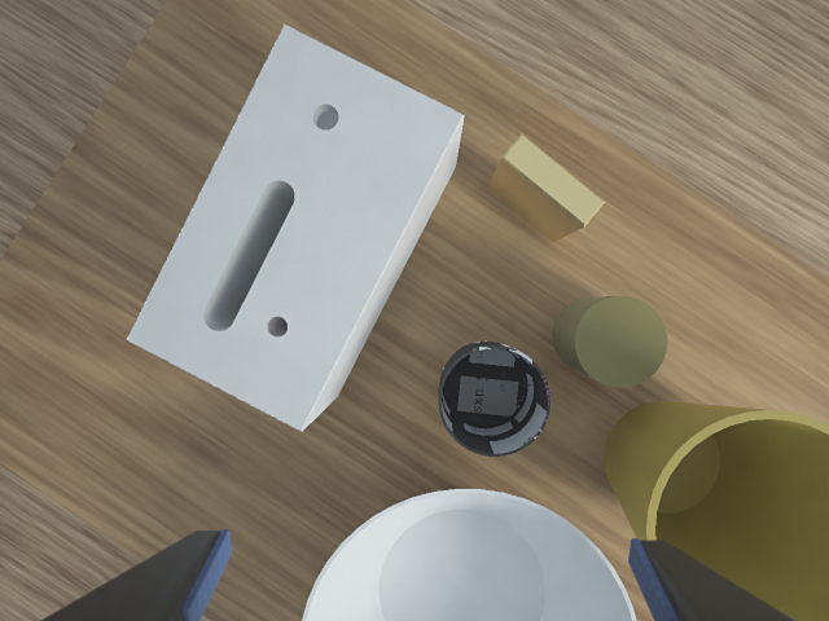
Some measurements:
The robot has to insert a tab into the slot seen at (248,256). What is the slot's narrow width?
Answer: 1.2 cm.
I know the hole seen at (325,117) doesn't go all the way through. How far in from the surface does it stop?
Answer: 0.7 cm.
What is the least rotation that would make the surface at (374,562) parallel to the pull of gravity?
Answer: 28°.
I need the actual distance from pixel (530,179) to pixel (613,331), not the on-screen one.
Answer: 7.1 cm.
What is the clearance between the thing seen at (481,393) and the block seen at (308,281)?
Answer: 3.8 cm.
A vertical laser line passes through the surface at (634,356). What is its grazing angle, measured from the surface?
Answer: 90°.
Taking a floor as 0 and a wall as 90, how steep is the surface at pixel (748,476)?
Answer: 82°.
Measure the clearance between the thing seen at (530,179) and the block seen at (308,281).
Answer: 1.8 cm.
